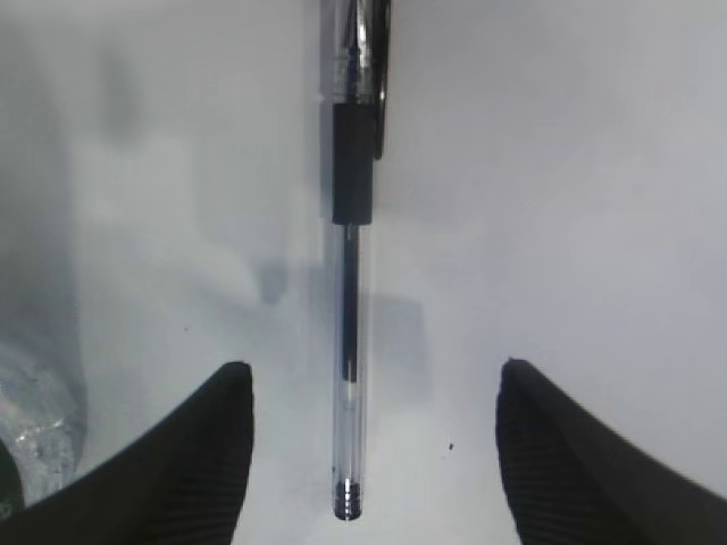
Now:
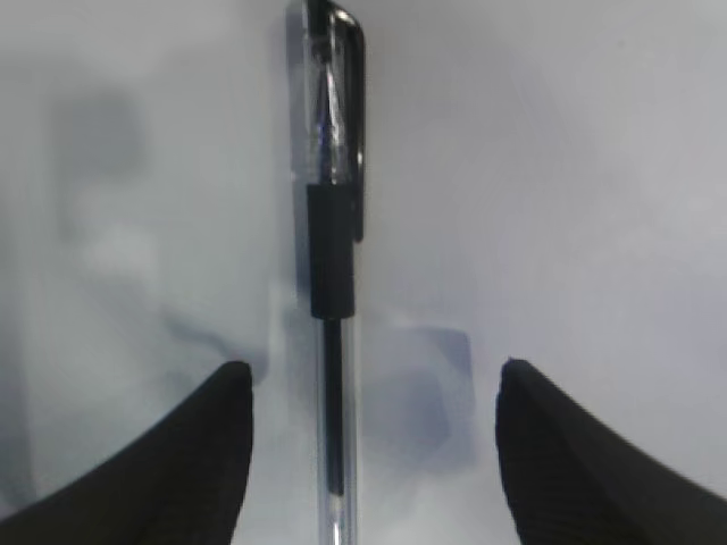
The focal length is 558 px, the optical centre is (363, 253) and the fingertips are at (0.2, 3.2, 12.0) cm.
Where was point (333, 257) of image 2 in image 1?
[354, 173]
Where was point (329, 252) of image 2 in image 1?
[351, 168]
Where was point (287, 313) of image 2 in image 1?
[311, 217]
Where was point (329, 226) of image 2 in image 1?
[353, 143]
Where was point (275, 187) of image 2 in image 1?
[303, 107]
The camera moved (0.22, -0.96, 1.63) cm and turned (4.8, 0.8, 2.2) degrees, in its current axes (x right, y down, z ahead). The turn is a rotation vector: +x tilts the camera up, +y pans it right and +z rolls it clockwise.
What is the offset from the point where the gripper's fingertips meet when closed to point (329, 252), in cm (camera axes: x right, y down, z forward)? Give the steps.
Same point in image 1: (351, 168)
Lens distortion: small
Corrected for the turn = (351, 168) rotated by (-4.8, -0.8, -2.2) degrees = (341, 216)
Shift in y = 216 - 252 = -36 px
Pixels from centre = 216 - 253 = -37 px
Depth = (focal length * move down - pixels from centre * move ahead) / shift = (558 * (-0.96) - (-37) * 1.63) / (-36) = (-535.68 - (-60.31)) / (-36) = -475.37 / (-36) = 13.2 cm
Right of the camera = (x - centre x) * depth / focal length = (329 - 363) * 13.2 / 558 = -0.8 cm
Down from the camera = (y - centre y) * depth / focal length = (252 - 253) * 13.2 / 558 = 0.0 cm
Offset = (right, down, depth) - fingertips = (-0.8, 0.0, 13.2) - (0.2, 3.2, 12.0) = (-1.0, -3.2, 1.2) cm
Would the fingertips close on that exact spot? no
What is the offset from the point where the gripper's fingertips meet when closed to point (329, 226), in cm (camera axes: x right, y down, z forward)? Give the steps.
Same point in image 1: (353, 143)
Lens distortion: small
Corrected for the turn = (353, 143) rotated by (-4.8, -0.8, -2.2) degrees = (342, 191)
Shift in y = 191 - 226 = -35 px
Pixels from centre = 191 - 253 = -62 px
Depth = (focal length * move down - pixels from centre * move ahead) / shift = (558 * (-0.96) - (-62) * 1.63) / (-35) = (-535.68 - (-101.06)) / (-35) = -434.62 / (-35) = 12.4 cm
Right of the camera = (x - centre x) * depth / focal length = (329 - 363) * 12.4 / 558 = -0.8 cm
Down from the camera = (y - centre y) * depth / focal length = (226 - 253) * 12.4 / 558 = -0.6 cm
Offset = (right, down, depth) - fingertips = (-0.8, -0.6, 12.4) - (0.2, 3.2, 12.0) = (-1.0, -3.8, 0.4) cm
Would the fingertips close on that exact spot? no
